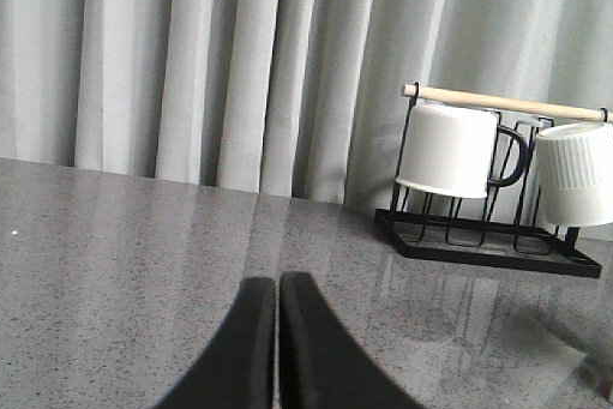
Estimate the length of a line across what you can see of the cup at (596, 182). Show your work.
Actual span ≈ 10.5 cm
Opposite edges: (589, 123), (601, 223)
Span in pixels = √((601 − 589)² + (223 − 123)²) = 101 px
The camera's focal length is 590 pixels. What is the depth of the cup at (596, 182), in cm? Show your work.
Depth = focal length × actual span ÷ span in pixels = 590 × 10.5 ÷ 101 = 61.3 cm
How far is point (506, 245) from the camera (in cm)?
70.2
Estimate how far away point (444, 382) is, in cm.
40.1
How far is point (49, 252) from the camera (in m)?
0.511
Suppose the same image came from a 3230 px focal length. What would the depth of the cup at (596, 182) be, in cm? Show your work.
Depth = focal length × actual span ÷ span in pixels = 3230 × 10.5 ÷ 101 = 335.8 cm
